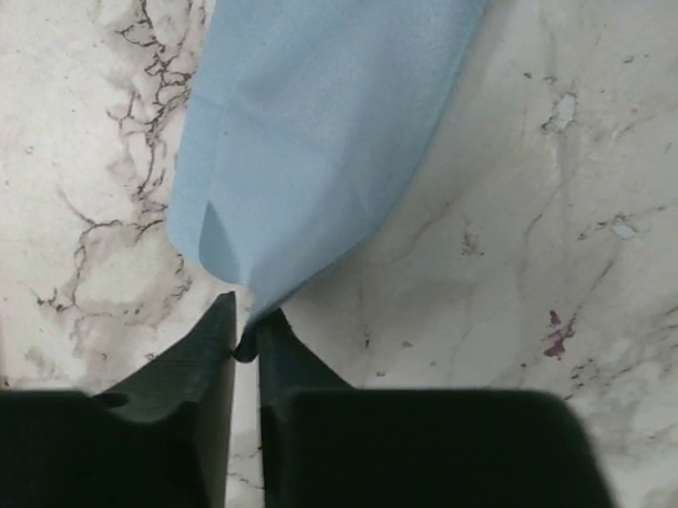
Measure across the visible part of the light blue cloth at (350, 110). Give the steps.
Real span ≈ 6.3 cm
Edge pixels: (203, 57), (430, 140)
Span in pixels = √((430 − 203)² + (140 − 57)²) = 242 px
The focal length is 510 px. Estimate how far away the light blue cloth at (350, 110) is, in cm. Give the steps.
Depth = focal length × real span ÷ span in pixels = 510 × 6.3 ÷ 242 = 13.3 cm
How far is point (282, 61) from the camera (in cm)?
12.6
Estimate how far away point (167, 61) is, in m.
0.140
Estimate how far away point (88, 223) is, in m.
0.177
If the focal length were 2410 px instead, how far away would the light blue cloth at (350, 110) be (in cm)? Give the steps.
Depth = focal length × real span ÷ span in pixels = 2410 × 6.3 ÷ 242 = 62.7 cm
